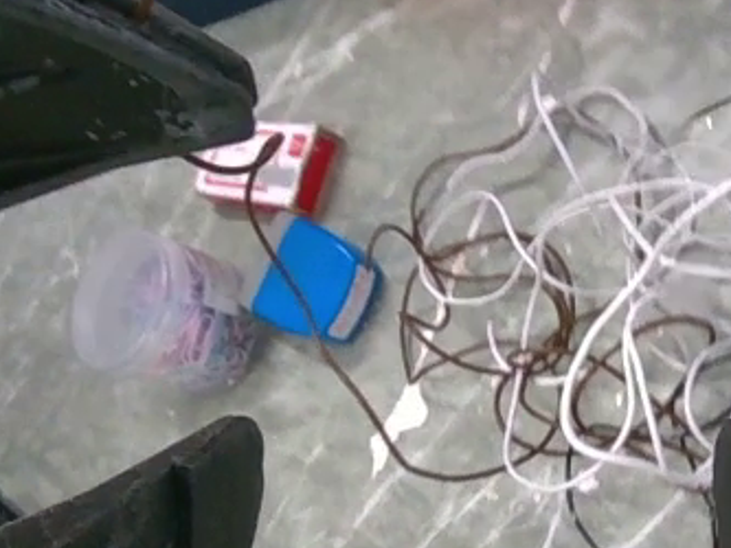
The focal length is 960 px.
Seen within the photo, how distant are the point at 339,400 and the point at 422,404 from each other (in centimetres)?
4.2

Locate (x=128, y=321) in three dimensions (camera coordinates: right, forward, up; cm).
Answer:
(-9.0, 39.0, -1.9)

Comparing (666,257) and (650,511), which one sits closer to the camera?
(650,511)

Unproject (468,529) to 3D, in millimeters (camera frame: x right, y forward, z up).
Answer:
(36, 321, -88)

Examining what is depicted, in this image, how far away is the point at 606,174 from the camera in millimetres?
327

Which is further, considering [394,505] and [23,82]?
[394,505]

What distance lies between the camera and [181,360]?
15.61 inches

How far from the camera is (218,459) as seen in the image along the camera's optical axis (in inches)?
5.24

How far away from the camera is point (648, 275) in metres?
0.304

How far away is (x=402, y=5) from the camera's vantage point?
1.389ft

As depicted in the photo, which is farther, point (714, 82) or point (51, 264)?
point (51, 264)

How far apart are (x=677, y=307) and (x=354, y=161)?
0.555 ft

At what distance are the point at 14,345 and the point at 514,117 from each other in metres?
0.323

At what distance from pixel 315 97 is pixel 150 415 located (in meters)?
0.163

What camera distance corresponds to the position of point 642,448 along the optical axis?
288 mm

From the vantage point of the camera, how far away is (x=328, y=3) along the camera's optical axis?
0.457 m

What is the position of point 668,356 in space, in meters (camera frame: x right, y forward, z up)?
(0.096, 0.291, -0.026)

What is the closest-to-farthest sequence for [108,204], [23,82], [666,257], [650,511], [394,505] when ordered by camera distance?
[23,82]
[650,511]
[666,257]
[394,505]
[108,204]

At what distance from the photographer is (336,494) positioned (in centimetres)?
36.5

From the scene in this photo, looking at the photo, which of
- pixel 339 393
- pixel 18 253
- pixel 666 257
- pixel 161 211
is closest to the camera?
pixel 666 257

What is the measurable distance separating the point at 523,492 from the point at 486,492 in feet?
0.050

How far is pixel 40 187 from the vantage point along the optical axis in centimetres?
19.9

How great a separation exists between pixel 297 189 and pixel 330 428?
101 mm
